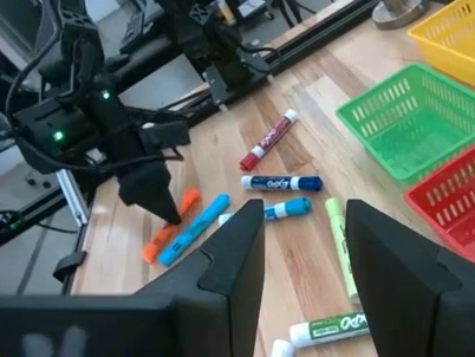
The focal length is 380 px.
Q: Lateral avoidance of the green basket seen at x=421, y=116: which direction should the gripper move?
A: Left.
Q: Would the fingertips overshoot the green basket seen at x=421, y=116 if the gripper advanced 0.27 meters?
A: No.
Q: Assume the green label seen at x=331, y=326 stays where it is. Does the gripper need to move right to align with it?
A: Yes.
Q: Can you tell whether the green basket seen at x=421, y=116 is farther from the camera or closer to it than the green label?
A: Farther.
